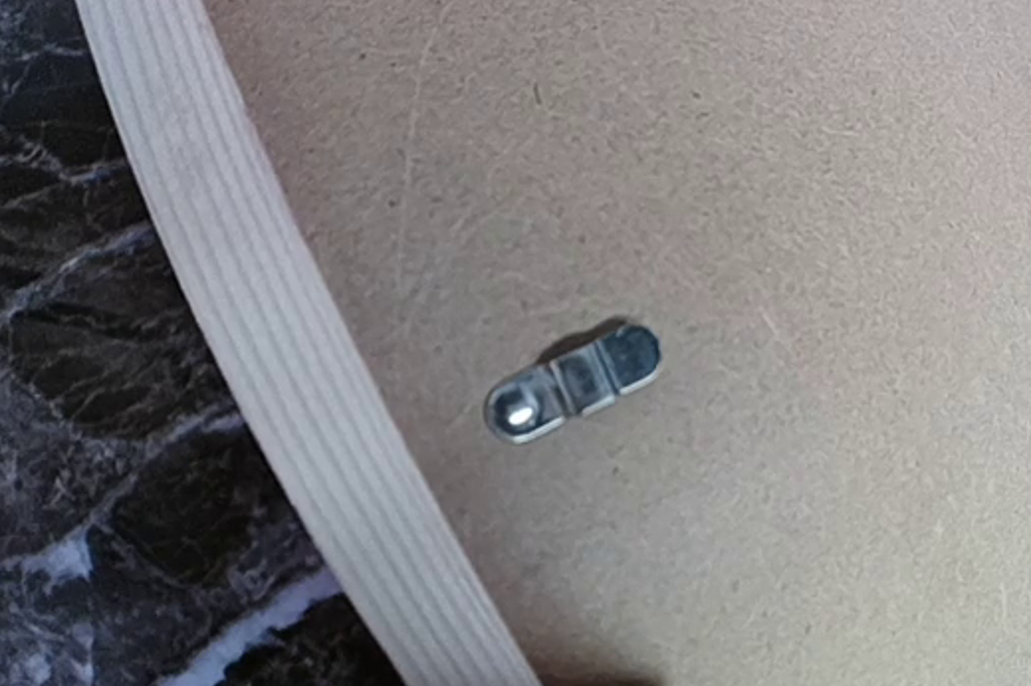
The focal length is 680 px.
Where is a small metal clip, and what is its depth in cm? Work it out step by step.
Location: (579, 381)
Endpoints: (489, 426), (658, 343)
Size in the image = √((658 − 489)² + (426 − 343)²) = 188 px
Physical size ≈ 2.8 cm
Depth = focal length × physical size ÷ size in the image = 680 × 2.8 ÷ 188 = 10.1 cm
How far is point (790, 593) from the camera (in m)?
0.107
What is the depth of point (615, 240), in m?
0.097
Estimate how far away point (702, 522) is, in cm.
10.1
